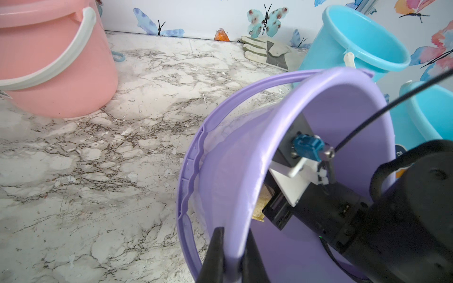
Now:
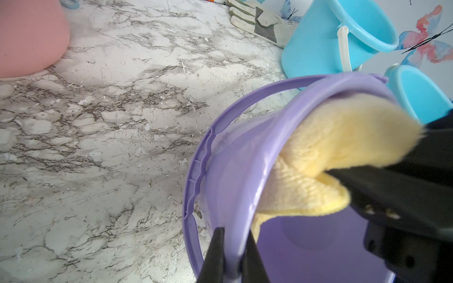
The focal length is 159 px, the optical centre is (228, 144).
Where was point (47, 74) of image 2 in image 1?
[100, 113]
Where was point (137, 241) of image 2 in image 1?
[164, 255]
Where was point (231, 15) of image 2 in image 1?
[244, 50]
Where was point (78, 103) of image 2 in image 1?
[121, 134]
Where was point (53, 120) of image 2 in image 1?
[103, 149]
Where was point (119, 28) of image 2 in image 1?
[153, 72]
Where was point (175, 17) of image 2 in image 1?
[197, 58]
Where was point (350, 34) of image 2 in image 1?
[357, 58]
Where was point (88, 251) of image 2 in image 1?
[123, 262]
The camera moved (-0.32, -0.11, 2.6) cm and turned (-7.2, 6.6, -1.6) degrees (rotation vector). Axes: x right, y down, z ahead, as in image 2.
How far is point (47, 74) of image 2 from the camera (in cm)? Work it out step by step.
In image 1: (100, 113)
Lens distortion: small
Without the rotation = (100, 113) rotated by (7.2, -6.6, 1.6) degrees = (62, 82)
Shift in x = 62 - 47 = 15 px
Pixels from centre = 62 - 228 = -166 px
Depth = (focal length * move right - pixels from centre * move ahead) / shift = (159 * (-0.32) - (-166) * 2.6) / 15 = (-50.88 - (-431.6)) / 15 = 380.72 / 15 = 25.4 cm
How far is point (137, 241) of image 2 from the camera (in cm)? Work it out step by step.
In image 1: (164, 255)
Lens distortion: small, but non-square pixels can throw off triangulation
Estimated depth ~ 21.6 cm
